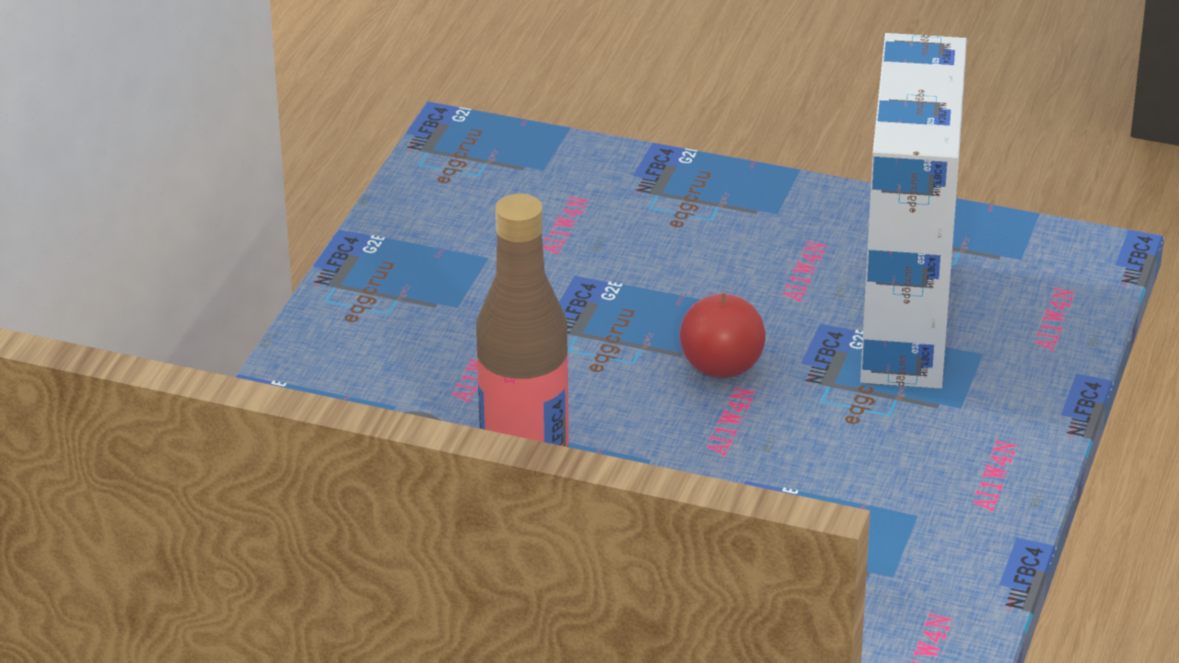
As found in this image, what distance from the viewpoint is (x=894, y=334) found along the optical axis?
90.04 inches

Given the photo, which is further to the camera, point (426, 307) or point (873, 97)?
point (873, 97)

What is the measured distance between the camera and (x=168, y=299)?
8.334 feet

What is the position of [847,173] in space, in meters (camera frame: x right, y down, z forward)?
(0.330, -0.201, 4.167)

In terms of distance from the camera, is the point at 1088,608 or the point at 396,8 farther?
the point at 396,8

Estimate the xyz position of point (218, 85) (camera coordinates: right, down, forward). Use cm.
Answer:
(-29.0, -19.3, 255.5)

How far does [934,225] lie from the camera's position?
7.307ft

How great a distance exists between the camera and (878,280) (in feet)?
7.417

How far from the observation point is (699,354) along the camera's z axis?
2.295 meters

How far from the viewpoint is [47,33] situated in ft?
7.372

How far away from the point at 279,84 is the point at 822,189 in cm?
193.9

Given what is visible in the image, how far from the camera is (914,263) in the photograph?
224.9cm

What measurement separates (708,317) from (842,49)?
7.090 feet

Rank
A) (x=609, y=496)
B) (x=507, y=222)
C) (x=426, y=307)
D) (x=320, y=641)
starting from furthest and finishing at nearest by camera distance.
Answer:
1. (x=426, y=307)
2. (x=507, y=222)
3. (x=320, y=641)
4. (x=609, y=496)

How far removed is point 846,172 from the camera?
416.9 centimetres

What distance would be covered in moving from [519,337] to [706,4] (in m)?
2.434

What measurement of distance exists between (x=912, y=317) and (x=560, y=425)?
27.4 centimetres
